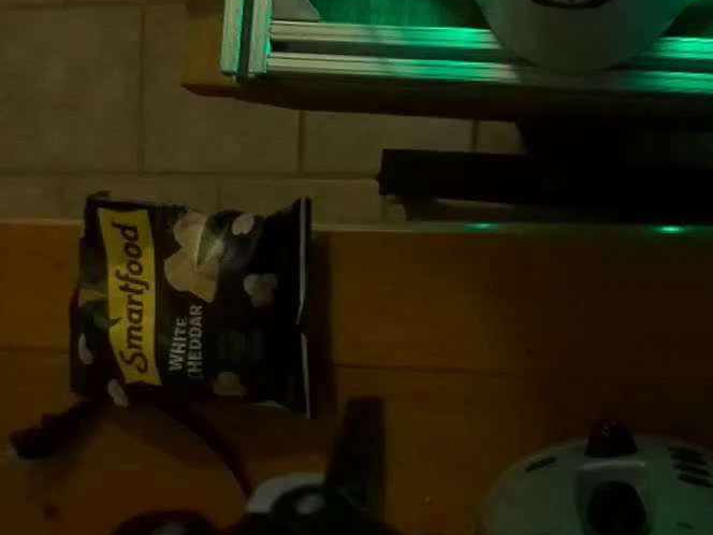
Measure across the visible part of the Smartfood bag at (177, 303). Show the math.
Actual size ≈ 14.0 cm
Edges: (70, 300), (306, 307)
Apparent size = √((306 - 70)² + (307 - 300)²) = 236 px
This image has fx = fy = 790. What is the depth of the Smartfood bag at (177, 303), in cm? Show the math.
Distance from the camera = focal length × actual size / apparent size = 790 × 14.0 / 236 = 46.9 cm
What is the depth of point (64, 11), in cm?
141.0
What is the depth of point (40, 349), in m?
0.50
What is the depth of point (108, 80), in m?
1.40
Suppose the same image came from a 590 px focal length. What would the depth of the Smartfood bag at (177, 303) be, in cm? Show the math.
Distance from the camera = focal length × actual size / apparent size = 590 × 14.0 / 236 = 35.0 cm
